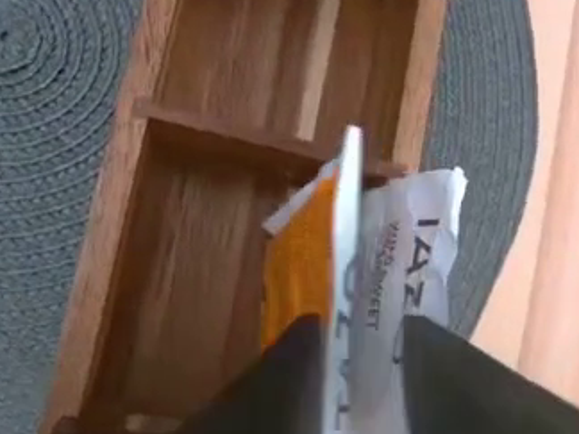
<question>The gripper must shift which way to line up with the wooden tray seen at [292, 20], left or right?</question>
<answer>left</answer>
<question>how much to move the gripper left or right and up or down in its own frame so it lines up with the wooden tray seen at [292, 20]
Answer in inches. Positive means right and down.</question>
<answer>[-0.7, -2.2]</answer>
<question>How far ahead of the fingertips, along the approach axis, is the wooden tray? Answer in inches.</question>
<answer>4.4</answer>
